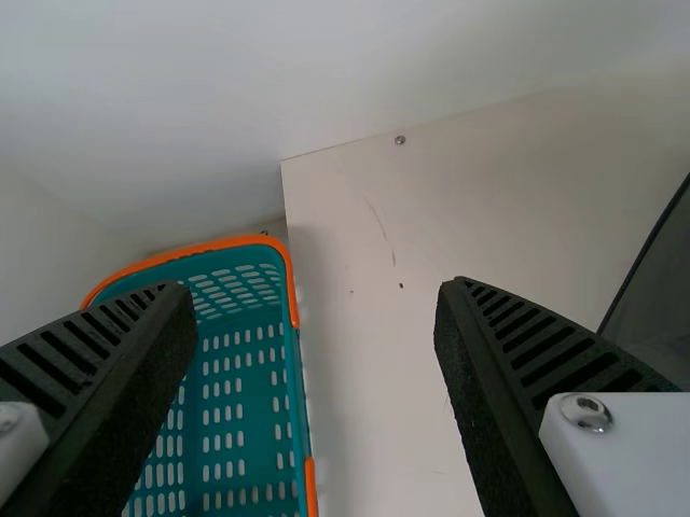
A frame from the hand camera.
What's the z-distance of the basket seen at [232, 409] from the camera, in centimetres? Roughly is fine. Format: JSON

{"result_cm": 61}

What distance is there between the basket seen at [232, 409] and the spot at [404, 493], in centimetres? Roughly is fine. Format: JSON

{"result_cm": 30}

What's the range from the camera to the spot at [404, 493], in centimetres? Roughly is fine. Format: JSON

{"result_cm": 40}

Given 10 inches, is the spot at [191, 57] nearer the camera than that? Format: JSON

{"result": false}

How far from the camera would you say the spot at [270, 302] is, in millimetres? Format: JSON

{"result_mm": 635}

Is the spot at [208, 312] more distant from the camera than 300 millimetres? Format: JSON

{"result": true}

